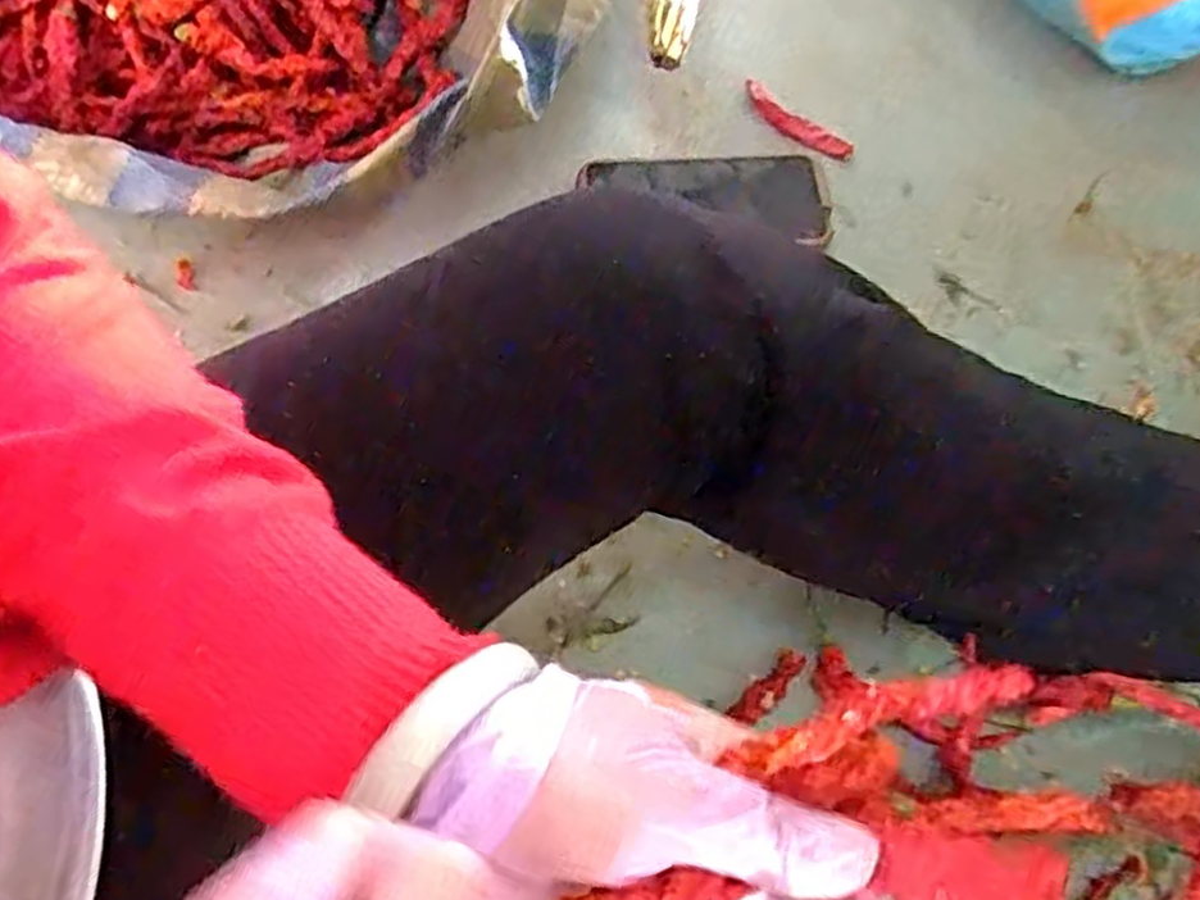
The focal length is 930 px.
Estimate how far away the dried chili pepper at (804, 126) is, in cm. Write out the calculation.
Edge pixels: (745, 87), (852, 158)
Physical size: about 9.1 cm
Size in the image = sqrt((852 - 745)^2 + (158 - 87)^2) = 128 px
Distance from the camera = focal length * physical size / size in the image = 930 * 9.1 / 128 = 66.1 cm
